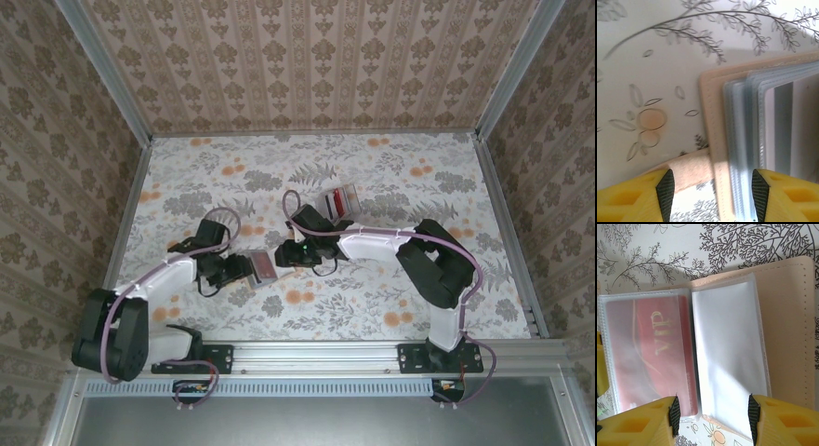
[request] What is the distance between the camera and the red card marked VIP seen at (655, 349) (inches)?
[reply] About 4.6 in.
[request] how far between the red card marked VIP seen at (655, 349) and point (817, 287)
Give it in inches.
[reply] About 3.9 in.
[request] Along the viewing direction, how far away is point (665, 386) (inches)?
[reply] About 4.7 in.
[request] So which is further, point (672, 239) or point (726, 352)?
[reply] Point (672, 239).
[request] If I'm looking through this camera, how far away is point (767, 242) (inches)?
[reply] About 3.8 in.
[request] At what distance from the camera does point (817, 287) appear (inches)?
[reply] About 3.3 in.
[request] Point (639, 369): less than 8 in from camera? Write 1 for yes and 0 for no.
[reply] 1
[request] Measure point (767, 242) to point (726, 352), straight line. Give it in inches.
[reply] About 2.5 in.
